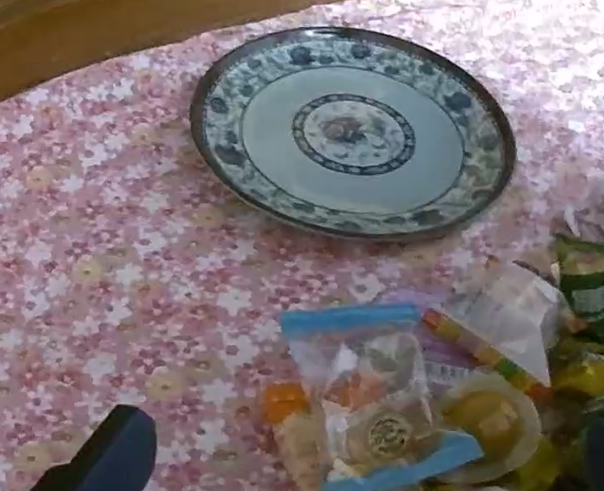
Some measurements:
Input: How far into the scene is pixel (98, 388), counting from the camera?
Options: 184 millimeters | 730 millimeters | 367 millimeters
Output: 184 millimeters
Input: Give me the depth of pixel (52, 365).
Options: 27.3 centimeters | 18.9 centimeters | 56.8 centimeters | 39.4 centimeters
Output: 18.9 centimeters
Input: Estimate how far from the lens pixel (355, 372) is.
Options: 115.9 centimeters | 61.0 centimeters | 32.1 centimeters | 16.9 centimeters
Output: 16.9 centimeters
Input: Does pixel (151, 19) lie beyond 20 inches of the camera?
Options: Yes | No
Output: No
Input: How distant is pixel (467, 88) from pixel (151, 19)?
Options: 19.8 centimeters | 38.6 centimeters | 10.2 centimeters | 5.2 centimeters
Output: 19.8 centimeters
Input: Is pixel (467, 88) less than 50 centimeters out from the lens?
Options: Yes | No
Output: Yes
